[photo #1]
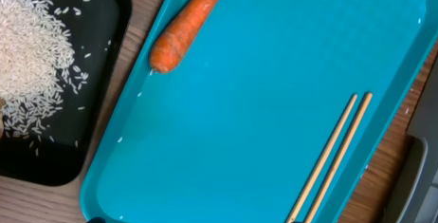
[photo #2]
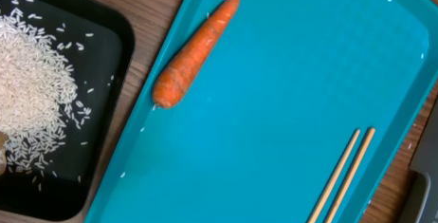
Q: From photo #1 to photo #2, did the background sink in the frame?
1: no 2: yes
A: 2
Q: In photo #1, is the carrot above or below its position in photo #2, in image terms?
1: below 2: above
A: 2
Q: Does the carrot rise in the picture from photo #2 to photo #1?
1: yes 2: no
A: 1
